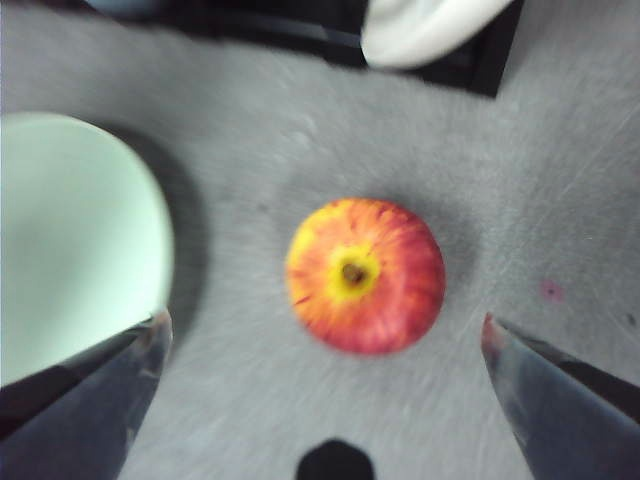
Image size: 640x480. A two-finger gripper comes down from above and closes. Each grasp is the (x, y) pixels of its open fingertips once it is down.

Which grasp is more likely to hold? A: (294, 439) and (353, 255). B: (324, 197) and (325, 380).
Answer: B

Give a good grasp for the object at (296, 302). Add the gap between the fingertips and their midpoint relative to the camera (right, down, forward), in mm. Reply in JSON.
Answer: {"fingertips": [[285, 329], [453, 234]], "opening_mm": 88, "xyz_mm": [18, 20, 207]}

